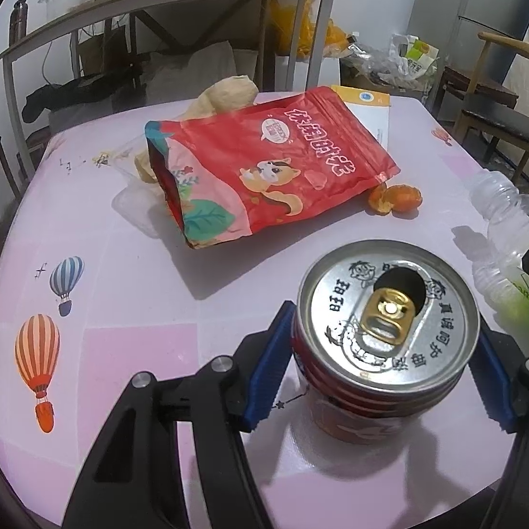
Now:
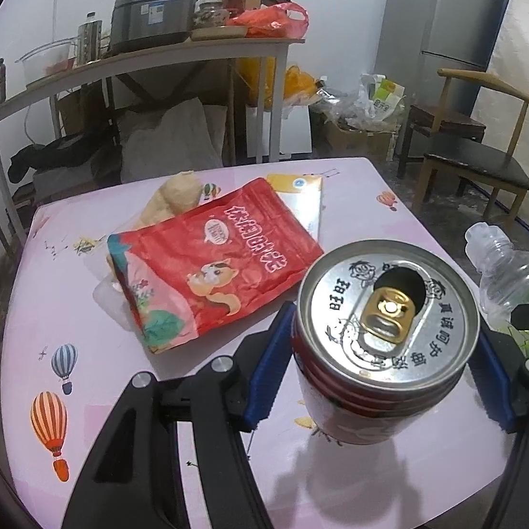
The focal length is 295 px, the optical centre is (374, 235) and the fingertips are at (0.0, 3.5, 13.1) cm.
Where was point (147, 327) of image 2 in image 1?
[187, 216]
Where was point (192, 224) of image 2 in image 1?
[246, 121]
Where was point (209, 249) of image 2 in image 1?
[266, 147]
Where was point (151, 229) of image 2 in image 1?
[197, 122]
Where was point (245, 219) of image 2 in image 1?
[307, 122]
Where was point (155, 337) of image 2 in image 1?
[197, 229]
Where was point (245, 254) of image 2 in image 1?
[308, 155]
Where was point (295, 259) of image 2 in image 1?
[364, 167]
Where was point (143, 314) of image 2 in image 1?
[183, 202]
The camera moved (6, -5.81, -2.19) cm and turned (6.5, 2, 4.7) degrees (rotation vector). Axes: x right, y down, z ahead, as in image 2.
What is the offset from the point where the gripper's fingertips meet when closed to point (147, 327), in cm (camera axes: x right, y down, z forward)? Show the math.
Same point in image 1: (187, 216)
Lens distortion: too large to triangulate
Depth ~ 17.6 cm
Right of the camera ~ -18.3 cm
Down from the camera ~ 7.4 cm
From the fingertips = (right, down, depth) - fingertips = (-18.3, 7.4, 17.6) - (0.0, 3.5, 13.1) = (-18.3, 3.9, 4.5) cm
If I closed now, would that point be between the fingertips? no
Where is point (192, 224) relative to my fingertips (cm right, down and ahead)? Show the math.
Same point in image 1: (246, 121)
Lens distortion: too large to triangulate
Depth ~ 27.6 cm
Right of the camera ~ -19.8 cm
Down from the camera ~ -1.2 cm
From the fingertips = (right, down, depth) - fingertips = (-19.8, -1.2, 27.6) - (0.0, 3.5, 13.1) = (-19.8, -4.7, 14.5) cm
If I closed now, would that point be between the fingertips? no
